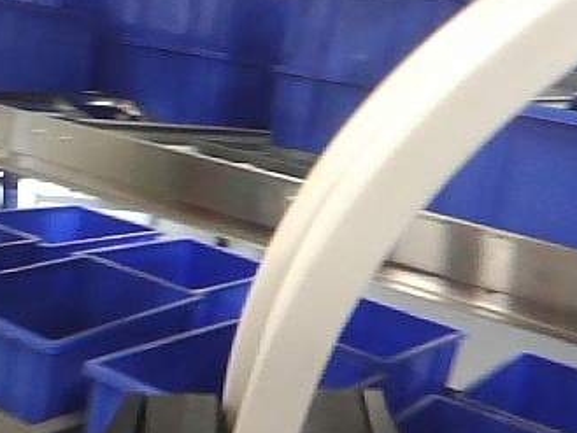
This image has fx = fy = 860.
Q: Estimate depth: the white curved PVC pipe at column 432, row 120.
A: 0.3 ft or so.
Q: I want to know how far the white curved PVC pipe at column 432, row 120 is from point column 60, row 258.
A: Best guess: 7.3 ft.
Q: Tell me how far into the scene point column 78, row 109 sits, measured from the camera.
A: The camera is 5.8 ft from point column 78, row 109.
Q: Point column 123, row 253 and point column 244, row 344: distance?
A: Close to 7.3 ft.
